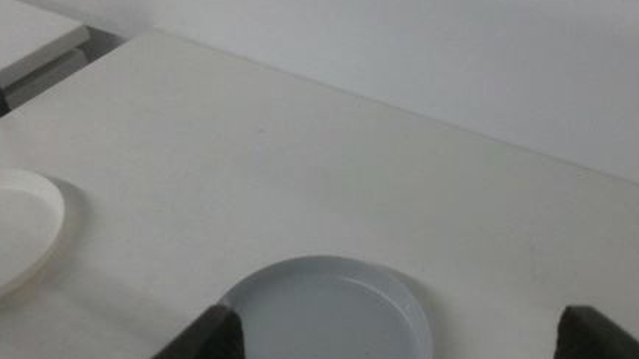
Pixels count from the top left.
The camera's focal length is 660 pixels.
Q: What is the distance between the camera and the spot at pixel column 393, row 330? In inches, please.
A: Around 21.2 inches
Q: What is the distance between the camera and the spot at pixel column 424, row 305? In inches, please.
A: Around 22.1 inches
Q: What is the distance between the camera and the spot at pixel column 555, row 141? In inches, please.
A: Around 26.8 inches
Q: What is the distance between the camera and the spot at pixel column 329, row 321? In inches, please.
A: Around 21.6 inches
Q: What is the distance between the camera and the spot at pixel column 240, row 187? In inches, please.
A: Around 27.2 inches
